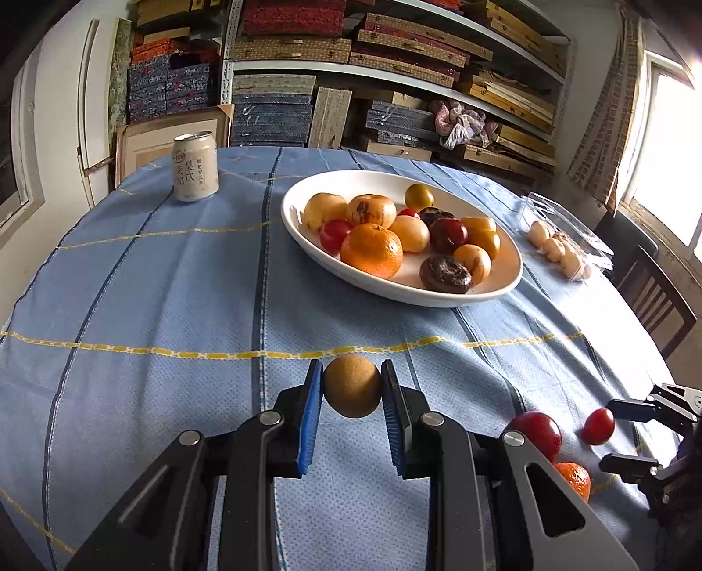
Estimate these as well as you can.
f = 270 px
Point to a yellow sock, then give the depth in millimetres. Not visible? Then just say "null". null
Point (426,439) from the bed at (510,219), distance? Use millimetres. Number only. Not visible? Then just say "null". null
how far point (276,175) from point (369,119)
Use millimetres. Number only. 992
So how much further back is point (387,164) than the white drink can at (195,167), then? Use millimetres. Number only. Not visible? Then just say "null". 271
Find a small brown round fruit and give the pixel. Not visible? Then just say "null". (351,385)
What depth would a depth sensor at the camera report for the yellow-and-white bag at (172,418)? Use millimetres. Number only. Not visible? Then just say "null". null
